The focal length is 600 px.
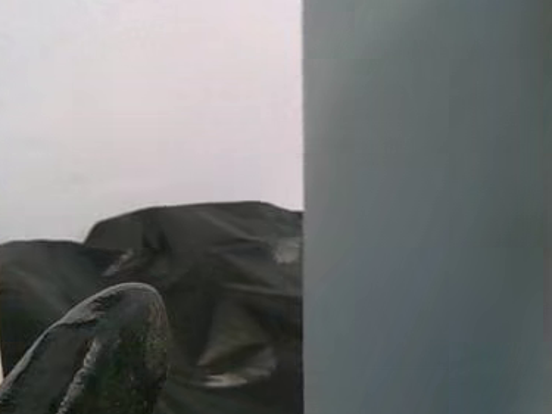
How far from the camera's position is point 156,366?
8.9cm

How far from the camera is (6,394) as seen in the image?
0.221ft

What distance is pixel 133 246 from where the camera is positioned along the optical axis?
1.951 feet

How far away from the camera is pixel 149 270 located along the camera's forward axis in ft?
1.817

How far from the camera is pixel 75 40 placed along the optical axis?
590 mm

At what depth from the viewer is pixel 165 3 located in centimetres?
63.6

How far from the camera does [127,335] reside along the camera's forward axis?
0.266 ft

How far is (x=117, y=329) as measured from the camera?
0.081 metres
